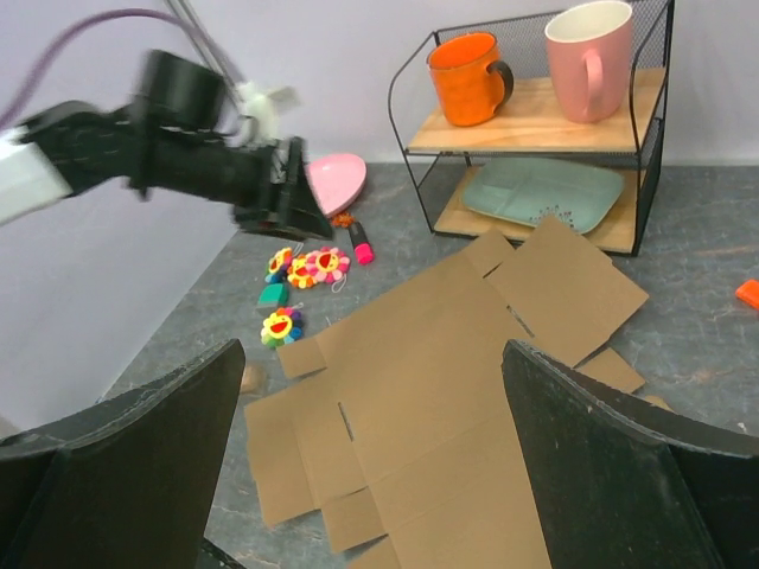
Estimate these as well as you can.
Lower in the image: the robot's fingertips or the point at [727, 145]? the robot's fingertips
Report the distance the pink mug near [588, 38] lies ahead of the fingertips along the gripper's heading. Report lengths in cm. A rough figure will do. 38cm
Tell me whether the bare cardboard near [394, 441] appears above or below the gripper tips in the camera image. below
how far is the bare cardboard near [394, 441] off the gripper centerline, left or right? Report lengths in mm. 23mm to the right
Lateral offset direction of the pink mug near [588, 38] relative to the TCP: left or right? right
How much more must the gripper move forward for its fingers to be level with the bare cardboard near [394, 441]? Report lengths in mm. 134mm
